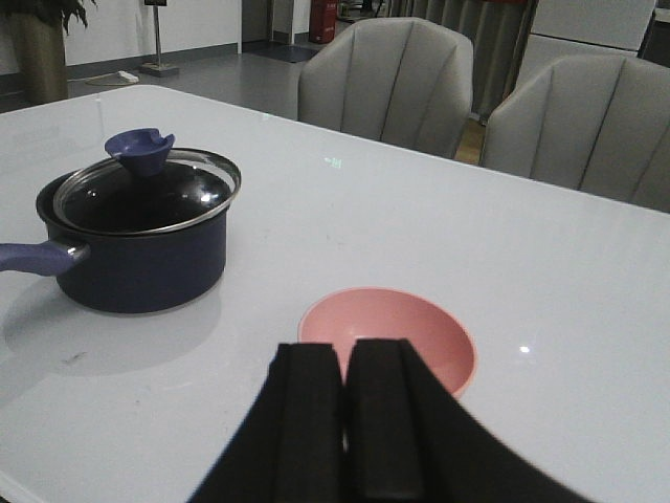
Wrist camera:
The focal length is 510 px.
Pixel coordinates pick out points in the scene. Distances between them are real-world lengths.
<question>Distance from point <278, 137> to point <177, 283>?</question>
<answer>Measured point to point, point <177, 283> and point <278, 137> are 20.7 in apart.</answer>
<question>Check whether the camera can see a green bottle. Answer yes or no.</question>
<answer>No.</answer>
<question>Quick one: depth of point <54, 104>?</question>
<answer>From where the picture was taken, point <54, 104> is about 38.1 in away.</answer>
<question>Which lies at a shorter distance from the camera: point <655, 163> or the pink bowl?</question>
<answer>Of point <655, 163> and the pink bowl, the shallower in depth is the pink bowl.</answer>
